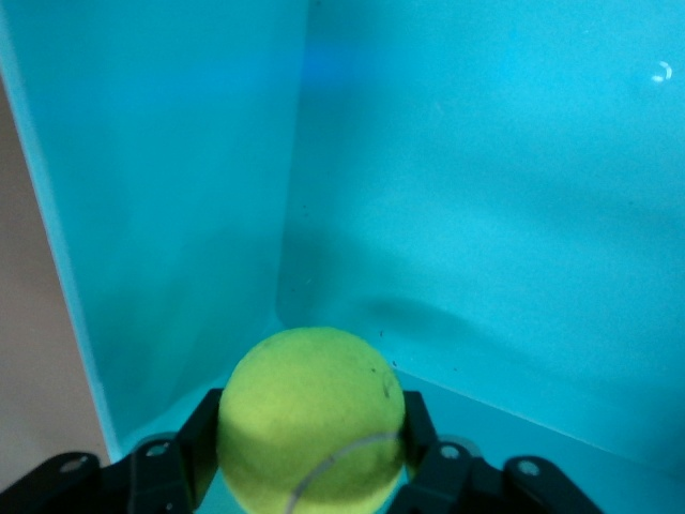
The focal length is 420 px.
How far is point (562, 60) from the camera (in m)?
0.130
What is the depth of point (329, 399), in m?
0.123
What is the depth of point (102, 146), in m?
0.091
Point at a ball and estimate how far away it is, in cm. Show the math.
Location: (313, 404)
Opposite edges: (218, 420), (402, 420)
Span in pixels = 402 - 218 = 184 px
Physical span ≈ 5.8 cm
Distance from the camera = focal length · physical span / span in pixels = 420 · 5.8 / 184 = 13.2 cm
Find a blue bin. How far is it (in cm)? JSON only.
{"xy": [443, 181], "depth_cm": 16.2}
